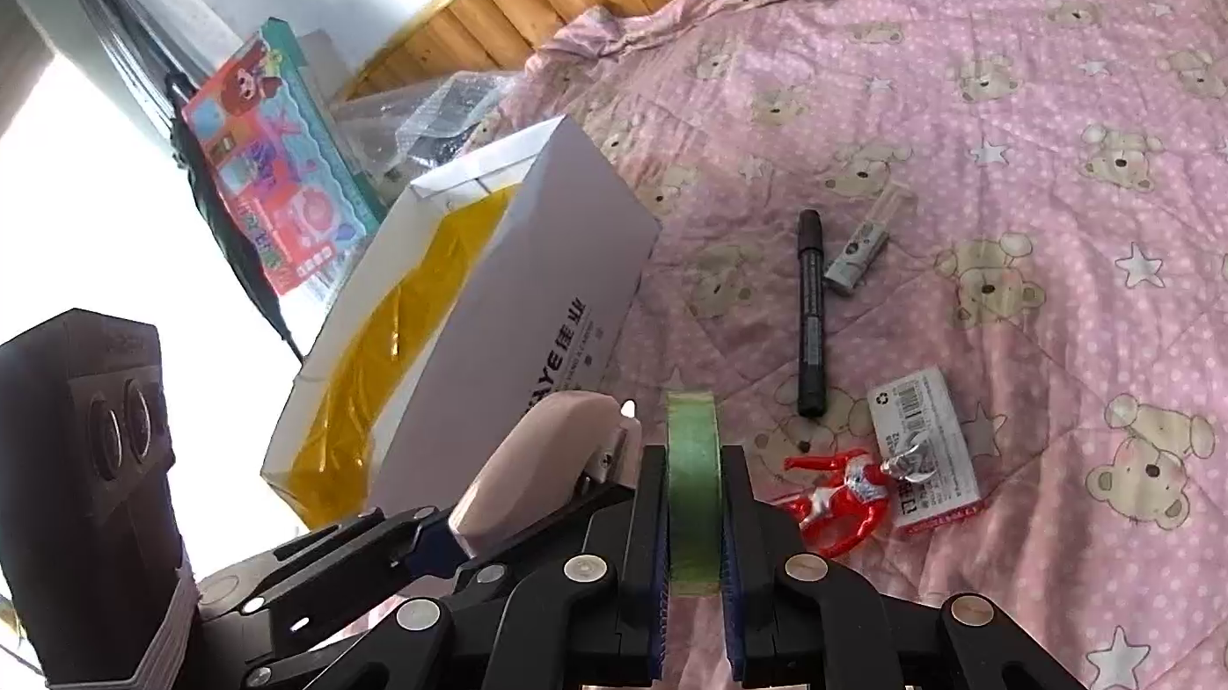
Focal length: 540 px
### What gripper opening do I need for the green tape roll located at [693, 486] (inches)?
0.4

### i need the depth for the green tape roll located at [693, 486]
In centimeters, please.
10.1

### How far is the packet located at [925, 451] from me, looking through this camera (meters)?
0.212

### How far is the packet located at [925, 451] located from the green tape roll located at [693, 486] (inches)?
6.0

